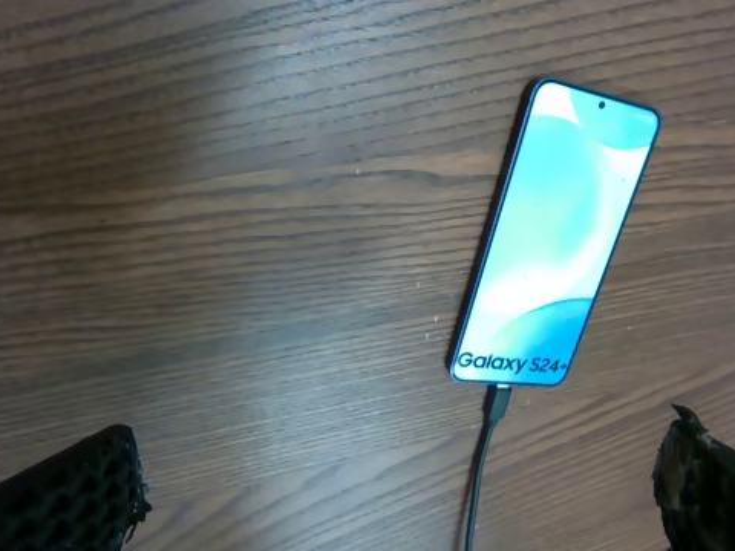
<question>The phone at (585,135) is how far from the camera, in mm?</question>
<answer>236 mm.</answer>
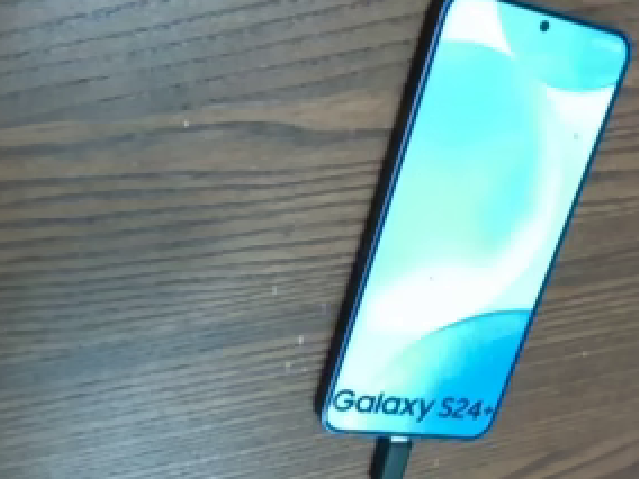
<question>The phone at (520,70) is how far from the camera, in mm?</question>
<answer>236 mm.</answer>
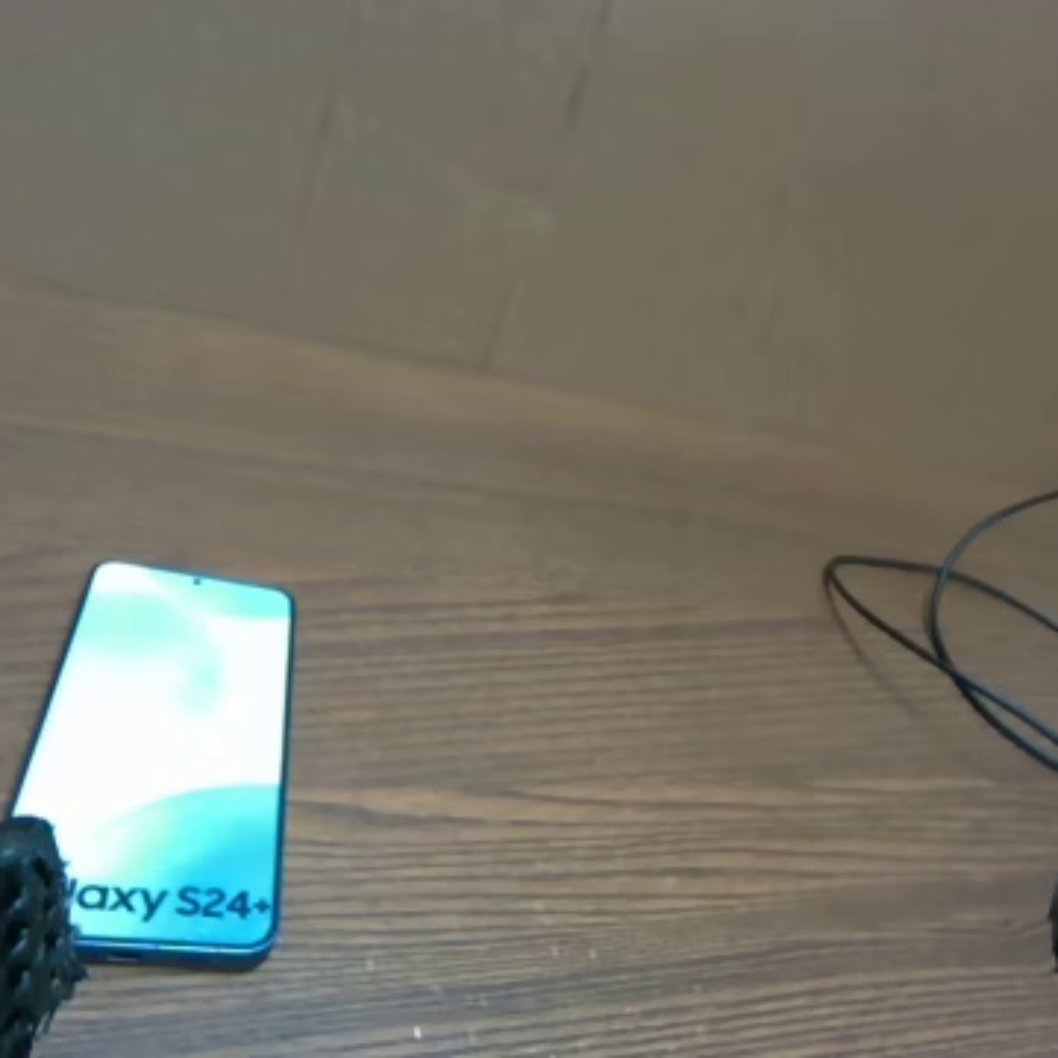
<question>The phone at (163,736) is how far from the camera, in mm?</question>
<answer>294 mm.</answer>
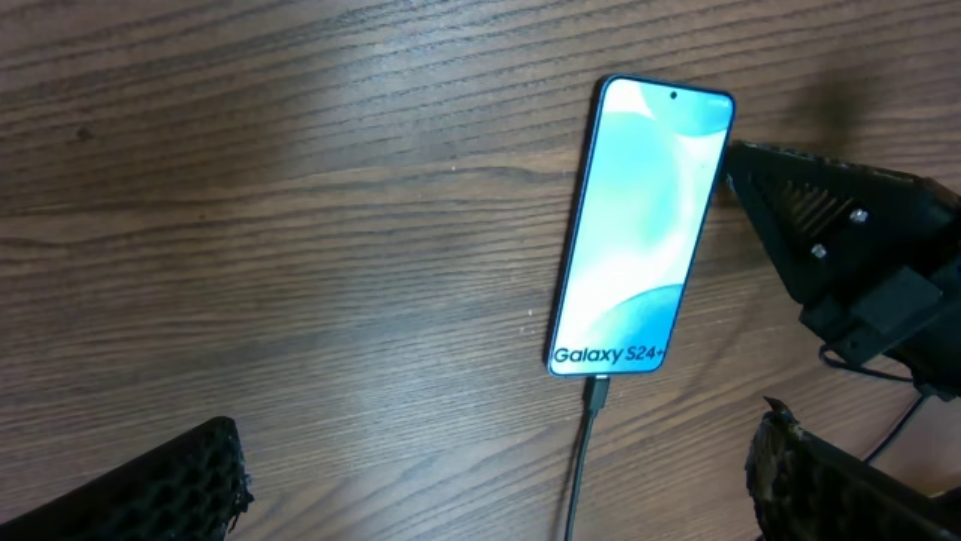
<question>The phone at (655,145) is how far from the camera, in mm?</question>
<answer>236 mm.</answer>
